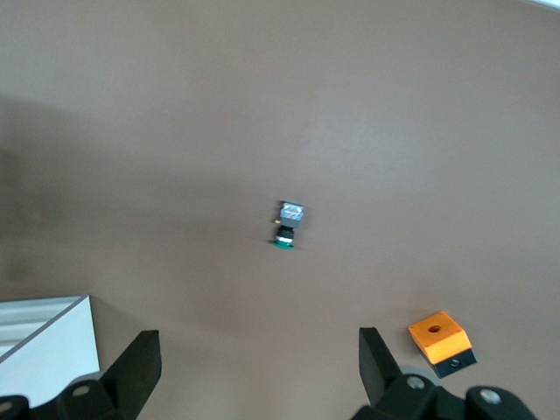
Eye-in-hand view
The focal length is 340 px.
Operator: What distance is pixel column 512, row 389 from the camera at? Round it. Say it as you would aloud.
Robot: Sixty-five centimetres
Operator: Pixel column 522, row 355 or pixel column 52, row 126: which one is nearer the camera?
Robot: Pixel column 52, row 126
Operator: How far does the camera sit from pixel column 405, row 173? Round it. Say it as you would aloud.
Robot: Fifty-eight centimetres
Operator: How far from pixel column 405, row 173 is pixel column 179, row 280? Round it. Say it as you would aloud.
Robot: Forty-four centimetres
Operator: Depth estimate for pixel column 179, row 280, please. Round it. Say it as you would aloud.
Robot: Sixty-one centimetres
Operator: What's the camera's distance to pixel column 111, row 334? Round it. Say it as you would aloud.
Robot: Sixty-two centimetres
